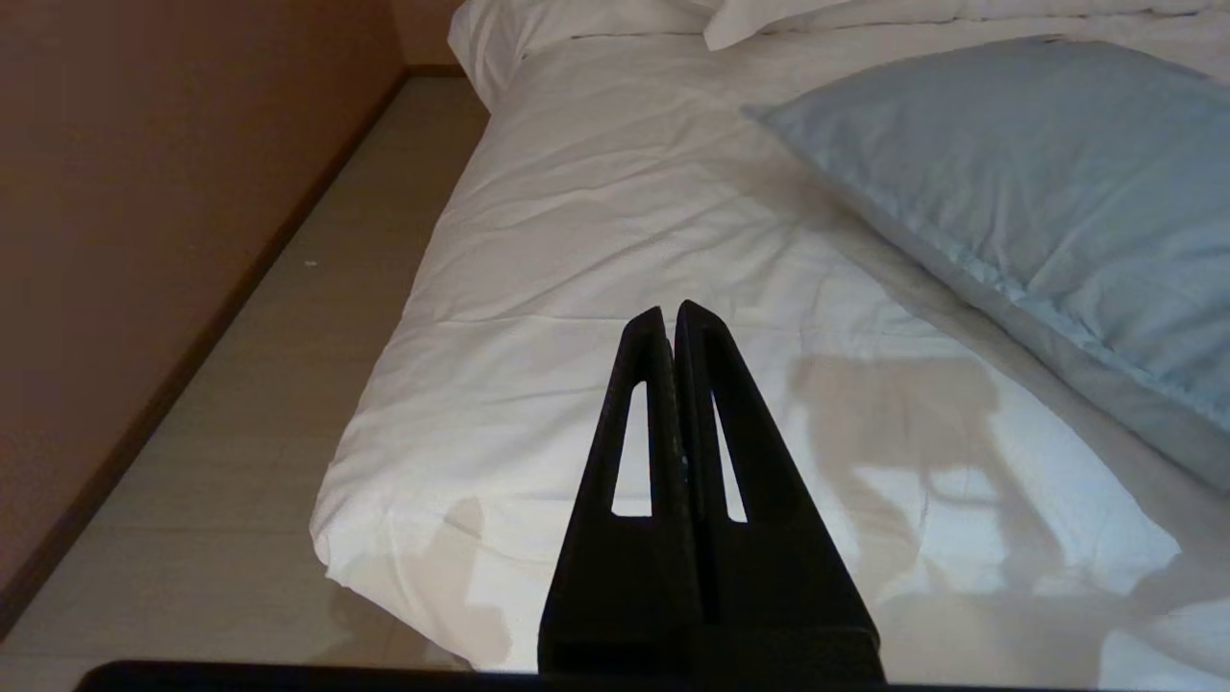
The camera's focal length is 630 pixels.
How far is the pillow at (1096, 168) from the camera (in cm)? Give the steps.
Actual size ~ 21.5 cm
Opposite edges: (983, 310), (1178, 66)
Apparent size = sqrt((1178 - 983)**2 + (310 - 66)**2) = 312 px
Distance = focal length * actual size / apparent size = 630 * 21.5 / 312 = 43.4 cm
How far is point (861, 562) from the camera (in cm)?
38.8
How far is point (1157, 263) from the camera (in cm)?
36.6
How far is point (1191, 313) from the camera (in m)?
0.352
